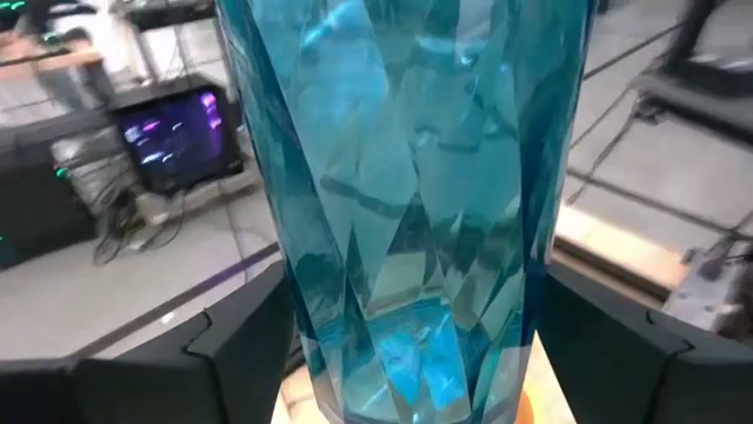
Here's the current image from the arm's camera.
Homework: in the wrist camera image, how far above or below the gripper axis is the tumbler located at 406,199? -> up by 1.3 inches
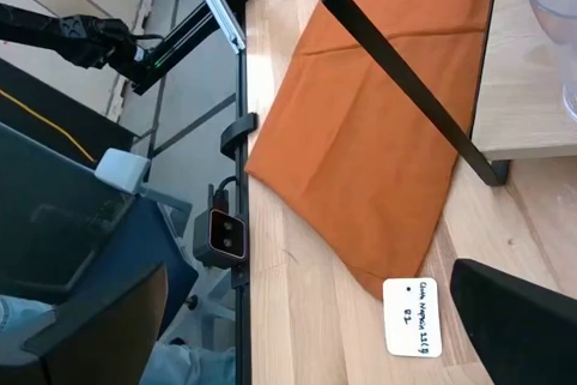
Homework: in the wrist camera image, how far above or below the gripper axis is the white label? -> down by 3.8 inches
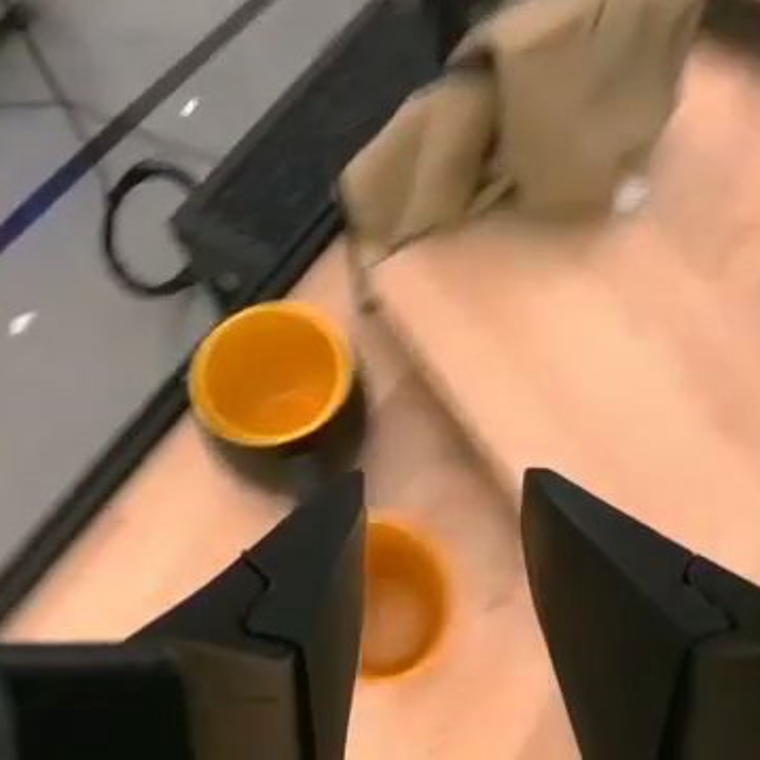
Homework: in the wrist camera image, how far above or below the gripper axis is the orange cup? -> down by 8.1 inches
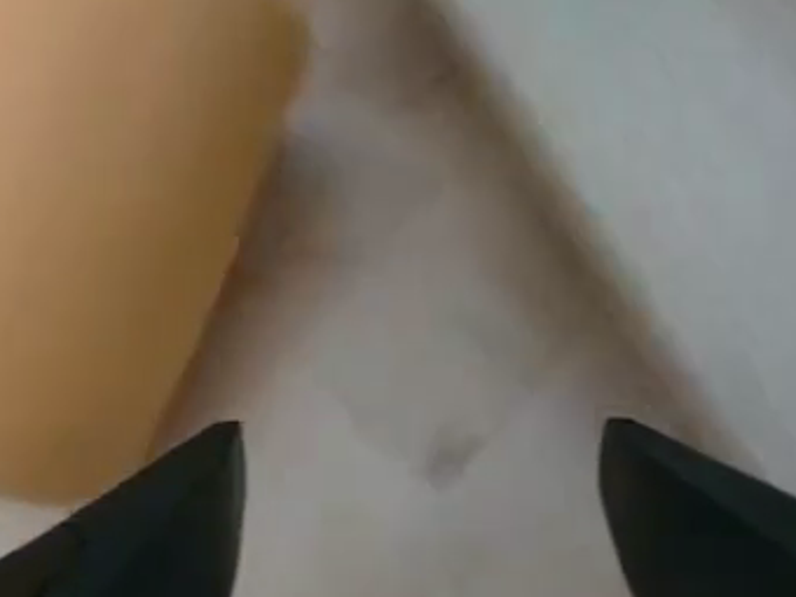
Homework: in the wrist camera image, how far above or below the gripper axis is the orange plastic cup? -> up by 1.3 inches
